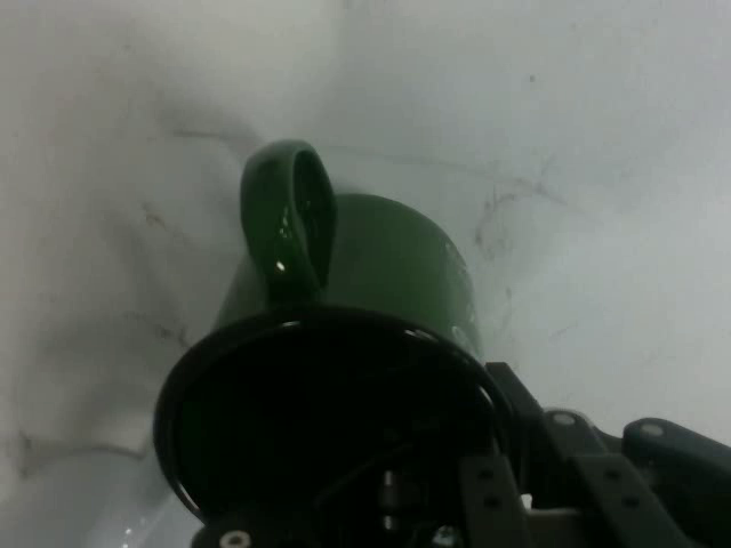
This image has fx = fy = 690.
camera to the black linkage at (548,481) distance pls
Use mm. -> 128 millimeters.
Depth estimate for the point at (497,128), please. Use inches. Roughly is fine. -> 10 inches.
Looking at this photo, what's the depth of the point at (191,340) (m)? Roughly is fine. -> 0.29 meters.
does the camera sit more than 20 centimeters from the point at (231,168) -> Yes.
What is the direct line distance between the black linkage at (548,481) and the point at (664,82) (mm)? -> 159 millimeters.
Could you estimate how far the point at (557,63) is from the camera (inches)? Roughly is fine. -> 9 inches.
